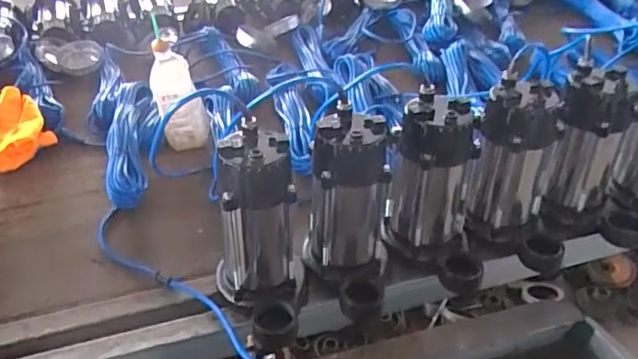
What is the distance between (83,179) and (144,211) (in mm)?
157

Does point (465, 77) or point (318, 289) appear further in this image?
point (465, 77)

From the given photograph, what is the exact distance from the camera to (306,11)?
4.792 ft

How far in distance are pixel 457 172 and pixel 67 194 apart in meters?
0.61

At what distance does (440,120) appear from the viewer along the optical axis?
2.352 feet

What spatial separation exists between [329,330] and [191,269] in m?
0.21

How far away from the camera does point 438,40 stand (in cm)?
130.9

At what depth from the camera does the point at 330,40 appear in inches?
50.51

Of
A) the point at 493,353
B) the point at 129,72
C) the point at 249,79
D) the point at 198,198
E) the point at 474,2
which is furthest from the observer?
the point at 474,2

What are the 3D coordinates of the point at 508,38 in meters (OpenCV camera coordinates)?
(0.422, -0.320, 1.310)

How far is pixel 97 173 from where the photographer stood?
3.032 feet

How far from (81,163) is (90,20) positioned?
54.7 centimetres

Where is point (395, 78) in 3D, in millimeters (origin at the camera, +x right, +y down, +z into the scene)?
(172, -233, 1309)

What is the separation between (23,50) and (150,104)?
339mm

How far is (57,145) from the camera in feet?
3.19

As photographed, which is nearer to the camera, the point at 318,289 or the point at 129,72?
the point at 318,289

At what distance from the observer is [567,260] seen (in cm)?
89.8

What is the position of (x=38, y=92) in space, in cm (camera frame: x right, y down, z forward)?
(-56.4, -17.4, 106.3)

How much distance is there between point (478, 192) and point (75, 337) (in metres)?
0.57

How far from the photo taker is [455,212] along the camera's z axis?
0.78 m

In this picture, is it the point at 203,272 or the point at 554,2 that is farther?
the point at 554,2

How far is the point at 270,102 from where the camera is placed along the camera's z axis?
112.0 cm

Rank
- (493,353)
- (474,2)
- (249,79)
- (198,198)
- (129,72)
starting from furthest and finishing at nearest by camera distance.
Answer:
1. (474,2)
2. (129,72)
3. (249,79)
4. (198,198)
5. (493,353)
